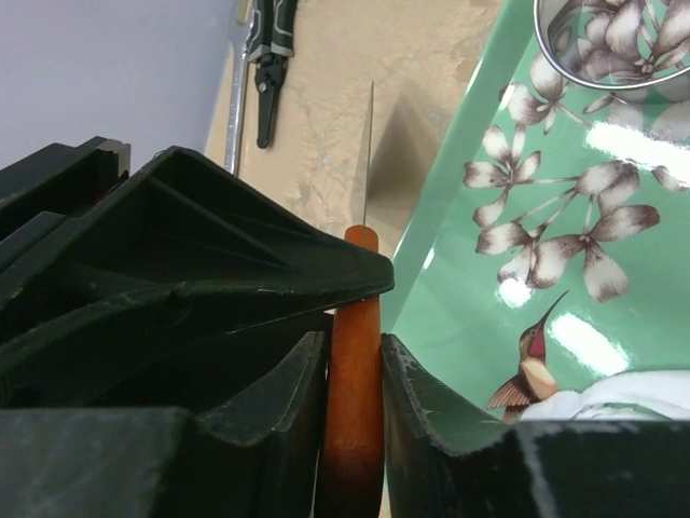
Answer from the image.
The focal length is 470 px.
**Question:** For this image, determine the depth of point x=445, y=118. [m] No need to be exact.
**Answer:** about 0.26 m

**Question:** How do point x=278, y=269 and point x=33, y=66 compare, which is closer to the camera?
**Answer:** point x=278, y=269

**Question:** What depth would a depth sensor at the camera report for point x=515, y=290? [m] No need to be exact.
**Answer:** about 0.23 m

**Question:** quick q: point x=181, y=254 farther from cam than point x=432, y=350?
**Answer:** no

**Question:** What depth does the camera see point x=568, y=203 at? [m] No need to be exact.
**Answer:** about 0.21 m

